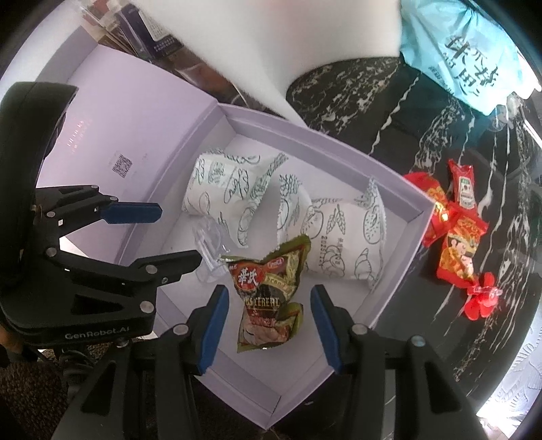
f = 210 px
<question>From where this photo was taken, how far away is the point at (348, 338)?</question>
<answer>7.2 centimeters</answer>
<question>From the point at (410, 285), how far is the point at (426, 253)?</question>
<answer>3.4 centimeters</answer>
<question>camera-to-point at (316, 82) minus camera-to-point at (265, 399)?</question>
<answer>5.4 centimeters</answer>
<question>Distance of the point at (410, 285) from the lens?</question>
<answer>15.5 centimeters</answer>
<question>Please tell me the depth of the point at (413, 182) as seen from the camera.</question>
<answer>15.6 centimeters</answer>
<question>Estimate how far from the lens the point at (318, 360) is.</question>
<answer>16.3 centimeters</answer>
